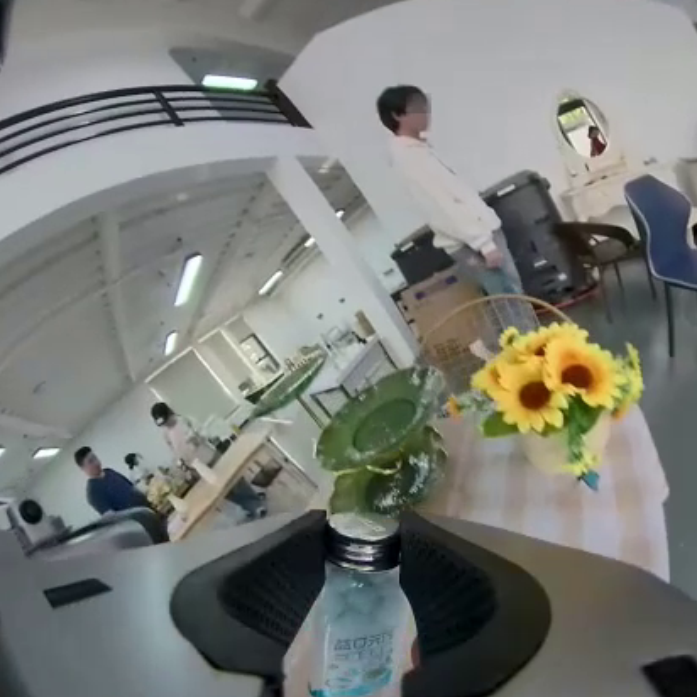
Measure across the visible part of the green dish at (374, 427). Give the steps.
True size ≈ 18.8 cm
Edge pixels: (324, 466), (442, 377)
Apparent size = √((442 - 324)² + (466 - 377)²) = 148 px
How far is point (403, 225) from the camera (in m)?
2.534
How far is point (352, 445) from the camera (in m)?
0.346
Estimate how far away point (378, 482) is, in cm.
46.9
